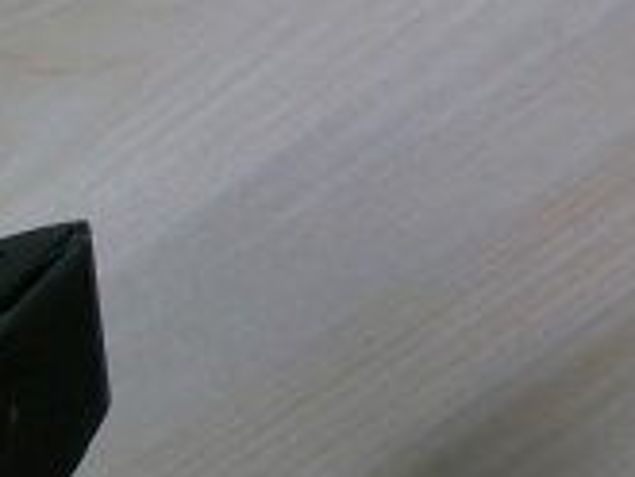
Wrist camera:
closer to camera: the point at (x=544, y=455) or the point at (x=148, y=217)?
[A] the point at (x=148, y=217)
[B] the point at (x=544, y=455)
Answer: B
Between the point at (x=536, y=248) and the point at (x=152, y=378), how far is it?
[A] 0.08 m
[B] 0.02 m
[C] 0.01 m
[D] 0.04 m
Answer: A
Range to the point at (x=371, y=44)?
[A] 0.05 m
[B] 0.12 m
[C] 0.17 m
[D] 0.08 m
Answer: C
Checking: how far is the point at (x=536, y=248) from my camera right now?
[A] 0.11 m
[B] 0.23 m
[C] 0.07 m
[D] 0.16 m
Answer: D
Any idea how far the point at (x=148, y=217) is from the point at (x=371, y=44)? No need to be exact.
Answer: 0.06 m
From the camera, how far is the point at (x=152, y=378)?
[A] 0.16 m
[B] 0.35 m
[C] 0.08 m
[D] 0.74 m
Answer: A
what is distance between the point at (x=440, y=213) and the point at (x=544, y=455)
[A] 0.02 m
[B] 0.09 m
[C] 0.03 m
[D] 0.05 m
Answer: D
